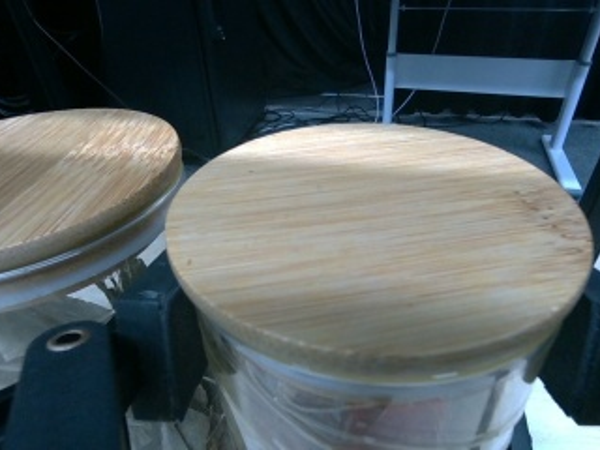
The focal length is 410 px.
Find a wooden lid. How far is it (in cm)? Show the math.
Position in the image: (381, 248)
Endpoints: (169, 252), (591, 252)
Size in pixels = 591 - 169 = 422 px
Real size ≈ 6.8 cm
Distance from the camera = focal length * real size / size in pixels = 410 * 6.8 / 422 = 6.6 cm
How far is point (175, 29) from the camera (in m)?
1.359
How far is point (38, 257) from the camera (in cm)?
6.7
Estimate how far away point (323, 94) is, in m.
2.083
